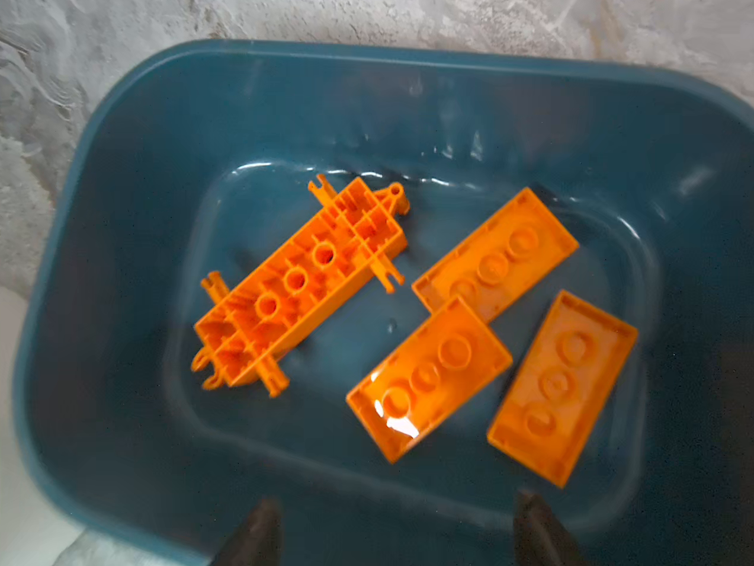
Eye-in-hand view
If the arm reached for the image centre instead of the longer orange lego near (570, 370), which way would it need to shift to reach the longer orange lego near (570, 370), right or left? Answer: right
Counting everything to the gripper's left as seen by the camera, is the longer orange lego near (570, 370) one of the things counted? Answer: no
